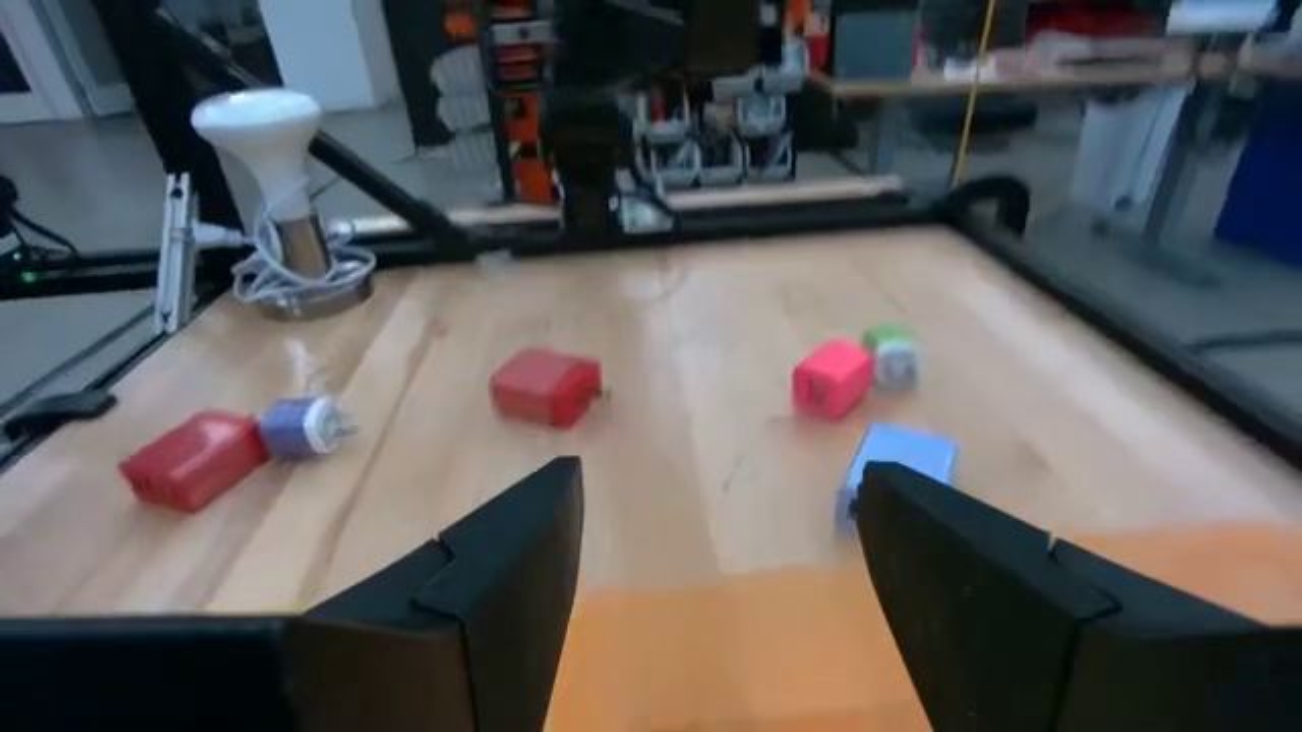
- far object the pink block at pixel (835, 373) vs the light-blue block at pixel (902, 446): The pink block
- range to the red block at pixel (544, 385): 39.5 cm
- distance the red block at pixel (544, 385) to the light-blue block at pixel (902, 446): 20.3 cm
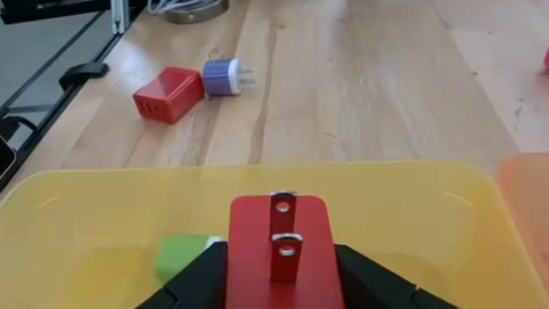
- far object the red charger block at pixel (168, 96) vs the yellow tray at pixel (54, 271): The red charger block
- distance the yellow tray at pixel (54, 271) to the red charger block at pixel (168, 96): 18.1 cm
